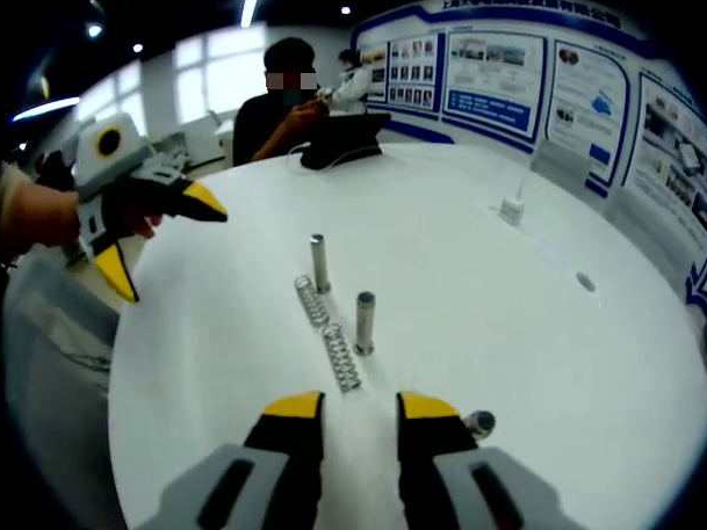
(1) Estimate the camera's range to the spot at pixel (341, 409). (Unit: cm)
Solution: 14.3 centimeters.
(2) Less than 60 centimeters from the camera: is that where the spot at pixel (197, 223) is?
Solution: Yes.
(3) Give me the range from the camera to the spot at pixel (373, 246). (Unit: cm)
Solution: 28.4 centimeters.
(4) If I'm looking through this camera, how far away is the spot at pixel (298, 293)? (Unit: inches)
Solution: 8.7 inches.
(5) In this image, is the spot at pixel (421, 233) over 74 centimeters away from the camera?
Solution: No.
